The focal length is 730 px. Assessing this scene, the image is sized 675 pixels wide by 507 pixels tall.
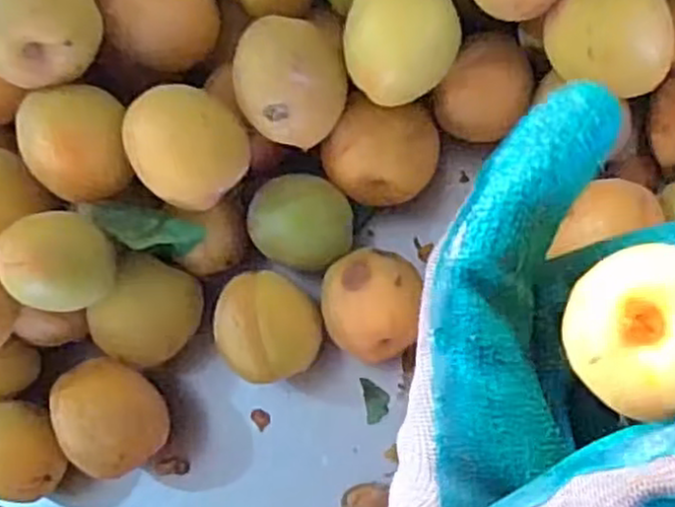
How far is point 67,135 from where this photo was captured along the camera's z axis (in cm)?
27.0

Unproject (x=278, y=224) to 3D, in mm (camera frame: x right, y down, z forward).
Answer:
(-21, -10, 285)

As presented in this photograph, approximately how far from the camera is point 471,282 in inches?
6.39

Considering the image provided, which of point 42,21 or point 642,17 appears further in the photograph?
point 42,21

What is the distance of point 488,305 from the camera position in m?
0.162

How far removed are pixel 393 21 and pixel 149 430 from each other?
0.176 meters

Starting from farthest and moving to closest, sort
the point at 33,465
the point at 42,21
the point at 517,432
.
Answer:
1. the point at 33,465
2. the point at 42,21
3. the point at 517,432

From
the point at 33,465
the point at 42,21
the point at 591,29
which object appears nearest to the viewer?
the point at 591,29

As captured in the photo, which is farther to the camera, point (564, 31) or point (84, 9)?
point (84, 9)

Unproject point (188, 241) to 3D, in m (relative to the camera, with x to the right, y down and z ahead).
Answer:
(-0.053, -0.003, 0.282)

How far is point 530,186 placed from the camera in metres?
0.159

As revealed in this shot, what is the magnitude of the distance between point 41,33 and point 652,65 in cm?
20.1

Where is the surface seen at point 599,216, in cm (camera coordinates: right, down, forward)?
(9.3, -1.3, 25.1)

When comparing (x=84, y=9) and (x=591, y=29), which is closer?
(x=591, y=29)

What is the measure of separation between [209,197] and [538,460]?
0.162 m

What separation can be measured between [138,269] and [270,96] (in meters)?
0.085

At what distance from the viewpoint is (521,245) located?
162mm

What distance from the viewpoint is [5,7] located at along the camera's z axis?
0.871 ft

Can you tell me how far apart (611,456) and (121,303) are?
205 mm

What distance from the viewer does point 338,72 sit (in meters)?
0.275

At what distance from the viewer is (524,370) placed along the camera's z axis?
0.534 ft

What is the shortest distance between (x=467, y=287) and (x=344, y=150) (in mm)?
130

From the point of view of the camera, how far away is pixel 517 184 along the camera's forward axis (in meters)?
0.160
